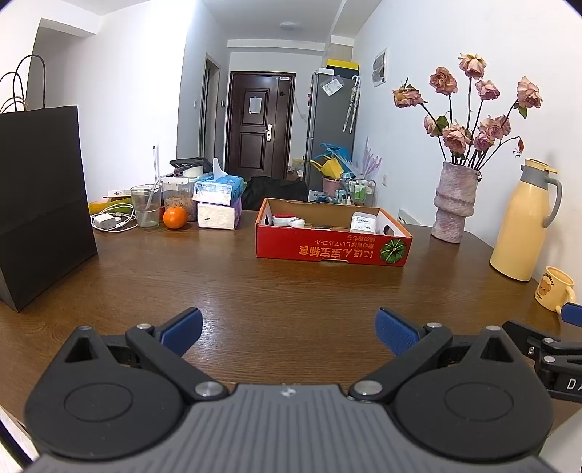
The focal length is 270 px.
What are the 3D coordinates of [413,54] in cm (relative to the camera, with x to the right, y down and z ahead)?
(85.8, -131.3, 141.6)

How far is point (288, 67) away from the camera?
4.14 metres

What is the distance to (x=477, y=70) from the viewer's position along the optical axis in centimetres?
45.1

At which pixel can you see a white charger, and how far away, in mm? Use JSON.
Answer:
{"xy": [106, 222], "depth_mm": 611}

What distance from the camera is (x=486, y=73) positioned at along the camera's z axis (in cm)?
76.1

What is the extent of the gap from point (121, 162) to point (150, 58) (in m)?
1.27

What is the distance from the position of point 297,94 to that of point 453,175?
4.44 m

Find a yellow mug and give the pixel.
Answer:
(553, 293)

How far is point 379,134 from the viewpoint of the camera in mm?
2228

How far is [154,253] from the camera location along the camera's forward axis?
530 mm

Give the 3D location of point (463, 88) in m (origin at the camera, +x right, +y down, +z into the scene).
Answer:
(0.833, -0.741, 0.954)

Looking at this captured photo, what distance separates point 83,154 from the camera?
257.5cm

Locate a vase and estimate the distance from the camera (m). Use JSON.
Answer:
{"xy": [455, 204], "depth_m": 0.700}

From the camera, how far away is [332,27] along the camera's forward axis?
289.0 cm

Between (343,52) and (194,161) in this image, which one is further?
(343,52)

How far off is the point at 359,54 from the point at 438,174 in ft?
8.38

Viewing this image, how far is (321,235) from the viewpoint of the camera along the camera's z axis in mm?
535

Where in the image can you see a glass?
(146, 206)

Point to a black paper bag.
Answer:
(40, 204)

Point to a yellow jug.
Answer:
(524, 222)

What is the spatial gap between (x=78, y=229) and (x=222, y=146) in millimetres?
4582

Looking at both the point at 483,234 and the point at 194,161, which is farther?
the point at 483,234

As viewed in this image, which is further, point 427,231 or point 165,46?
point 165,46
